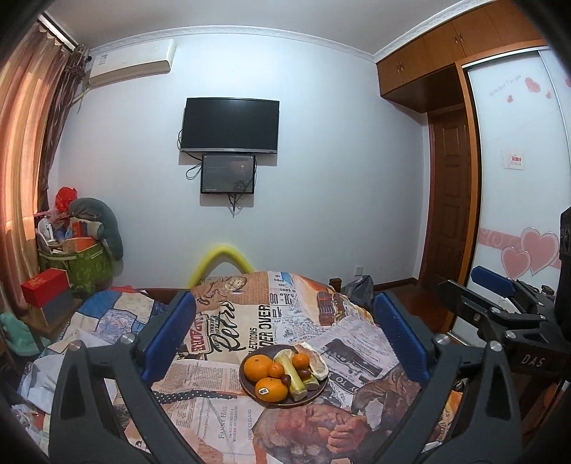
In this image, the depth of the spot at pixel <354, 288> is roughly 168 cm.
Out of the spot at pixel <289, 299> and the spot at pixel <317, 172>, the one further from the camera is the spot at pixel <317, 172>.
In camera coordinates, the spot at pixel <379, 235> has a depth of 203 cm.
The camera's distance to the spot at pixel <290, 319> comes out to 70 cm.
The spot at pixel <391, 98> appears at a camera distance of 176 cm.
